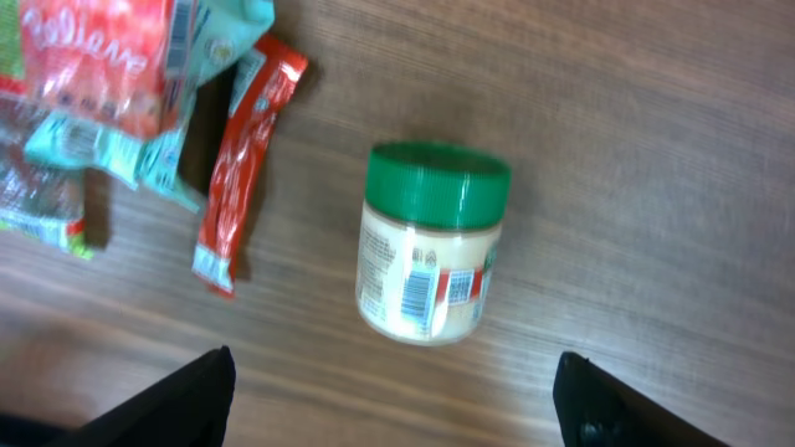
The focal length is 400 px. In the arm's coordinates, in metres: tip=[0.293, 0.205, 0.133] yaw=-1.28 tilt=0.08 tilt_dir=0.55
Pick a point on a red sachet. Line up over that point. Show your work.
Red sachet: pixel (271, 66)
Spot straight below the gripper: (398, 239)
Offset right in the image ≈ -0.063 m
Offset up in the image ≈ 0.069 m
Image right, in the arm's axes = (cos(yaw), sin(yaw)) = (cos(-1.28), sin(-1.28)) = (0.287, -0.958)
Image up, in the arm's axes = (-sin(yaw), cos(yaw)) = (0.958, 0.287)
Move = offset right × image right + offset up × image up = -0.063 × (0.287, -0.958) + 0.069 × (0.958, 0.287) = (0.048, 0.080) m
Goal = tip + move = (0.293, 0.205) + (0.048, 0.080) = (0.341, 0.285) m
Length of the move = √(0.048² + 0.080²) = 0.093 m
Lined up to begin with (within 0.02 m)? 0.093 ≥ 0.02, so no
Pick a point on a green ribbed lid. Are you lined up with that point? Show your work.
Green ribbed lid: pixel (437, 184)
Spot straight below the gripper: (398, 239)
Offset right in the image ≈ 0.016 m
Offset up in the image ≈ 0.025 m
Image right, in the arm's axes = (cos(yaw), sin(yaw)) = (cos(-1.28), sin(-1.28)) = (0.287, -0.958)
Image up, in the arm's axes = (-sin(yaw), cos(yaw)) = (0.958, 0.287)
Move = offset right × image right + offset up × image up = 0.016 × (0.287, -0.958) + 0.025 × (0.958, 0.287) = (0.029, -0.008) m
Goal = tip + move = (0.293, 0.205) + (0.029, -0.008) = (0.322, 0.197) m
Length of the move = √(0.029² + (-0.008)²) = 0.030 m
Lined up (within 0.02 m)? 0.030 ≥ 0.02, so no
